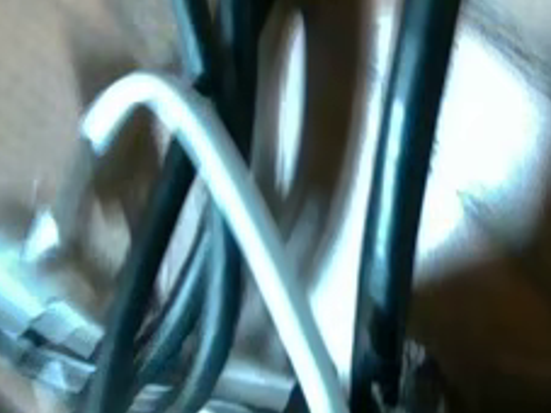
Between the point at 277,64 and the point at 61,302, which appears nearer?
the point at 277,64

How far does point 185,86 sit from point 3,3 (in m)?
0.04

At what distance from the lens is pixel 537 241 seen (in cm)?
8.8

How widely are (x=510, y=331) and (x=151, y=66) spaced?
5.9 cm

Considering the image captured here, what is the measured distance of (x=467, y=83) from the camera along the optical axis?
85mm

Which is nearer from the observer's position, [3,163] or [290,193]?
[290,193]

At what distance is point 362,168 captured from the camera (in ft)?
0.32

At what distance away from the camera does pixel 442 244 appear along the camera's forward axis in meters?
0.10

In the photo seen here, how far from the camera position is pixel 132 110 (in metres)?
0.11

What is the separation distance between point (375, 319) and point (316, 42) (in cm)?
3.4

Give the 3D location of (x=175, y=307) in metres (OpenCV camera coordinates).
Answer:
(-0.014, 0.015, 0.121)

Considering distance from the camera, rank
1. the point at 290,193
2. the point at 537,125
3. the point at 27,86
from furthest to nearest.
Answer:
1. the point at 27,86
2. the point at 290,193
3. the point at 537,125

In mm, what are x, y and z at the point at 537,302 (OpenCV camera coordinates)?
(31, 11, 91)

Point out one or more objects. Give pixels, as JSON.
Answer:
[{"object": "shorter white cable", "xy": [246, 236]}]

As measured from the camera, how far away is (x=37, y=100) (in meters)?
0.13

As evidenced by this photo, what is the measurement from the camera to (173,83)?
0.10 meters

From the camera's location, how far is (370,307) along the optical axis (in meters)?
0.10
